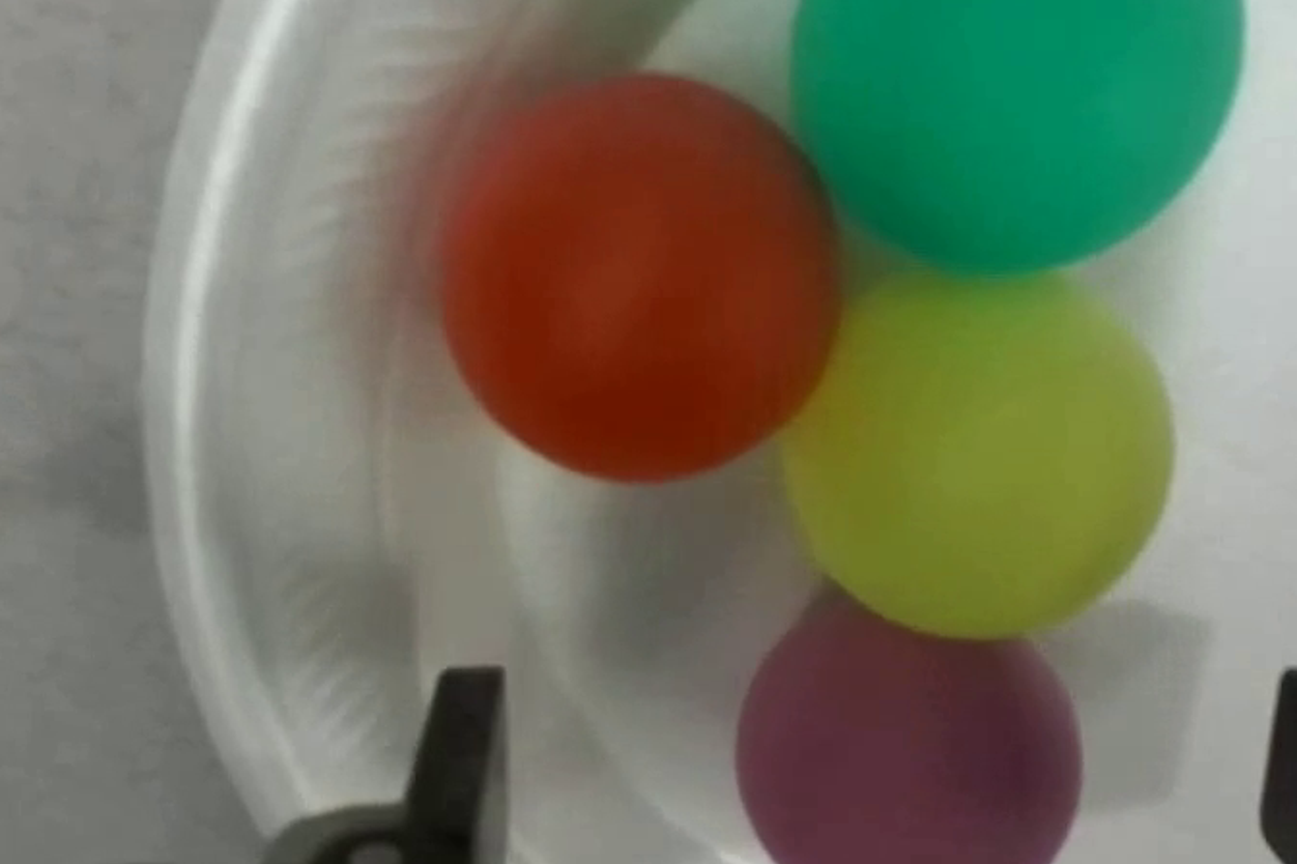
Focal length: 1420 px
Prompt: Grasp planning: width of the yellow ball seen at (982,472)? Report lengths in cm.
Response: 3.7

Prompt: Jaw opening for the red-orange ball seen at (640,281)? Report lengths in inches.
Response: 1.4

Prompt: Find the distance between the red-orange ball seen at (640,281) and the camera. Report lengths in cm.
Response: 12.3

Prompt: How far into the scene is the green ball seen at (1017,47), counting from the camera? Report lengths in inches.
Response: 4.6

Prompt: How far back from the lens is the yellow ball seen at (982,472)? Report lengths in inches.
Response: 5.3

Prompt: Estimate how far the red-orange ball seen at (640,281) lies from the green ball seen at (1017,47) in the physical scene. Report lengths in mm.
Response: 36

